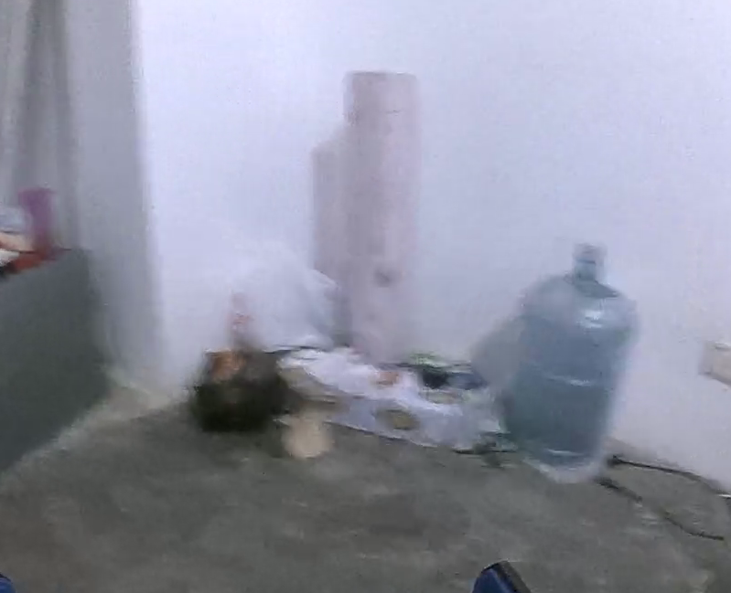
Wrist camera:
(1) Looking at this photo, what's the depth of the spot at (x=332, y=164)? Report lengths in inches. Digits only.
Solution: 61.6
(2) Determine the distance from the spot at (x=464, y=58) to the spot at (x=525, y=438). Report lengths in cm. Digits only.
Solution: 89.2
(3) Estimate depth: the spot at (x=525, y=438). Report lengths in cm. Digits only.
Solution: 120.7
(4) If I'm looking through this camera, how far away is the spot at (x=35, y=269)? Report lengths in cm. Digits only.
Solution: 104.5
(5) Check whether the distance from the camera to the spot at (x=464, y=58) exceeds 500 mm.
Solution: Yes
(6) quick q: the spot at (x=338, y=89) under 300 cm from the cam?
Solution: Yes
